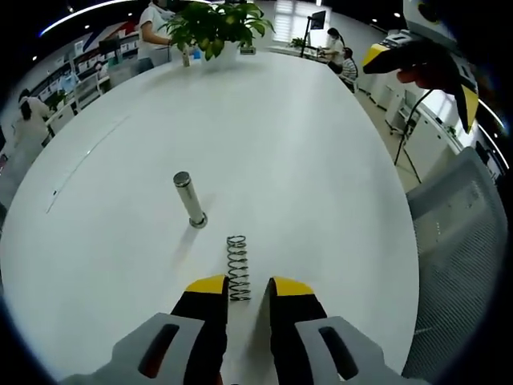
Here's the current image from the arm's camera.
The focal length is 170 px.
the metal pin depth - 117 millimeters.
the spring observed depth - 128 millimeters.
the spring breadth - 17 millimeters.
